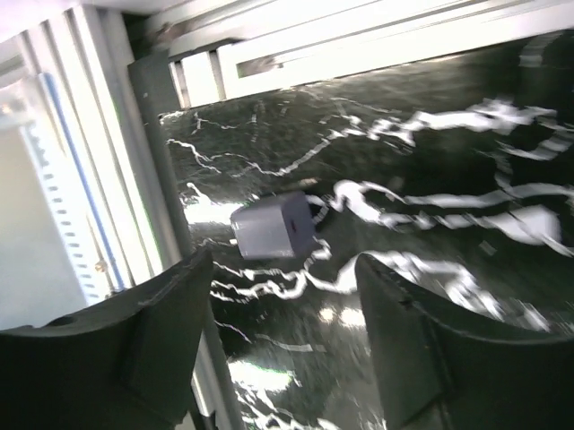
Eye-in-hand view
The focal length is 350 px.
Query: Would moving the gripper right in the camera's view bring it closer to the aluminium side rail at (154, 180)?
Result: no
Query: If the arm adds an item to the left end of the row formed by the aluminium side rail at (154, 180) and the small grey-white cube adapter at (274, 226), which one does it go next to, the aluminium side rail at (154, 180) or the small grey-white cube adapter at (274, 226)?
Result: the aluminium side rail
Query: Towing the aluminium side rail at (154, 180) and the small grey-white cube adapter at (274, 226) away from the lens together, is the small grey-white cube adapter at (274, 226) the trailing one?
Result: yes
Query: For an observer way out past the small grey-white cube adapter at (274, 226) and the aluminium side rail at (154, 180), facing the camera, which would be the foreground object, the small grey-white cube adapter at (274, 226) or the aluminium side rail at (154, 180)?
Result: the aluminium side rail
